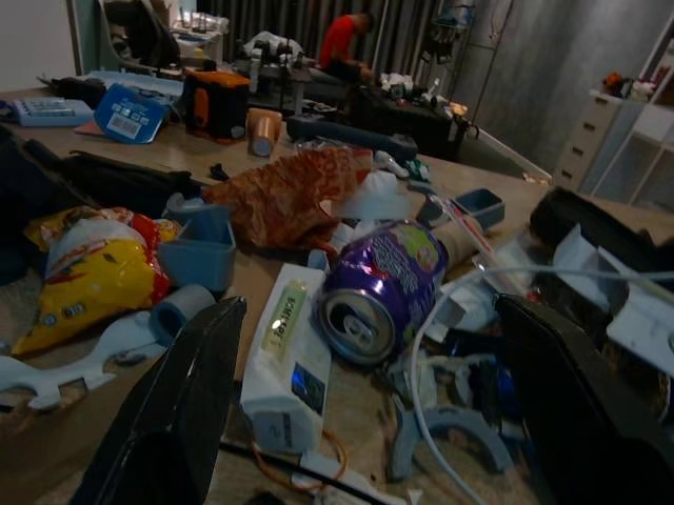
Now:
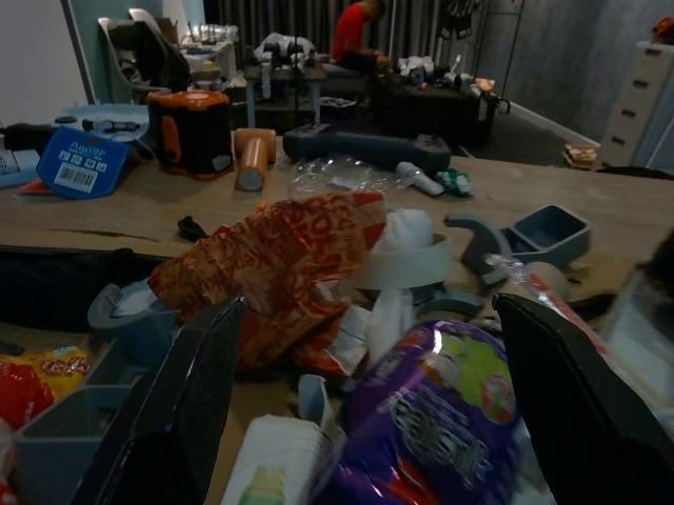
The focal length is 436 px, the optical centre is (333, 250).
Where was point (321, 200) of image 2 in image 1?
[331, 150]
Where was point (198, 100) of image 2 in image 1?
[228, 79]
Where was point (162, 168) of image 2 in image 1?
[187, 131]
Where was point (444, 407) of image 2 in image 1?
[397, 252]
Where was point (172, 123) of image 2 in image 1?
[204, 95]
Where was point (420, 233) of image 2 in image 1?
[390, 187]
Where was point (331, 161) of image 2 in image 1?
[324, 143]
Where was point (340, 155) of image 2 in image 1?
[331, 140]
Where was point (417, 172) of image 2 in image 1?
[390, 159]
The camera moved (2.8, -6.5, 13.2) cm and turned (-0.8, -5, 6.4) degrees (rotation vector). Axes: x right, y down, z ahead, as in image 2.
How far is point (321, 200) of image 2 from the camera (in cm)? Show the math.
In image 1: (331, 150)
Lens distortion: small
Without the rotation = (331, 150) rotated by (0.8, 5, -6.4) degrees = (358, 142)
Disparity in y = 142 - 200 = -58 px
Pixels from centre = 142 - 250 = -108 px
Depth = (focal length * move down - pixels from centre * move ahead) / disparity = (436 * (-6.5) - (-108) * 13.2) / (-58) = (-2834 - (-1425.6)) / (-58) = -1408.4 / (-58) = 24.3 cm
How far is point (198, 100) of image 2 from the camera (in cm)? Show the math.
In image 1: (228, 79)
Lens distortion: small
Without the rotation = (228, 79) rotated by (0.8, 5, -6.4) degrees = (249, 86)
Disparity in x = 249 - 198 = 51 px
Pixels from centre = 249 - 333 = -84 px
Depth = (focal length * move right - pixels from centre * move ahead) / disparity = (436 * 2.8 - (-84) * 13.2) / 51 = (1220.8 - (-1108.8)) / 51 = 2329.6 / 51 = 45.7 cm
